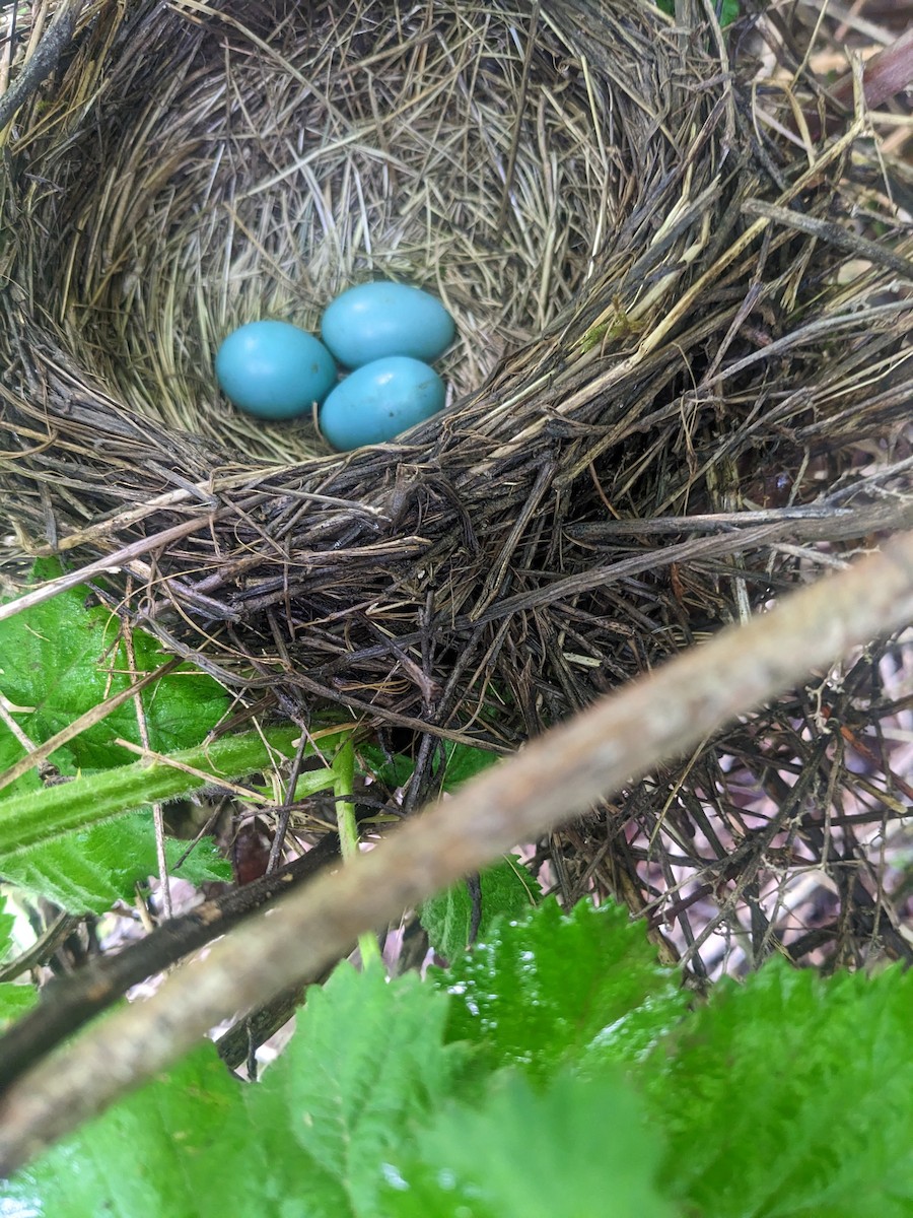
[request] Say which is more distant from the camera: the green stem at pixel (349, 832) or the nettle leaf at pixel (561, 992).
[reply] The green stem.
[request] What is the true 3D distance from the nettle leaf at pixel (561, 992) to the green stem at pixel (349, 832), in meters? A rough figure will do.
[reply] 0.08 meters.
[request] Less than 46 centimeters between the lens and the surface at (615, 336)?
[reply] Yep.
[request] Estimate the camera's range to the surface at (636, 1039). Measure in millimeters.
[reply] 163 millimeters.
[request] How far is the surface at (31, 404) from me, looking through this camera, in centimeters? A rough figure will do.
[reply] 27 centimeters.
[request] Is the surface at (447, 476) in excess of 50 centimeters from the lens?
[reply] Nope.
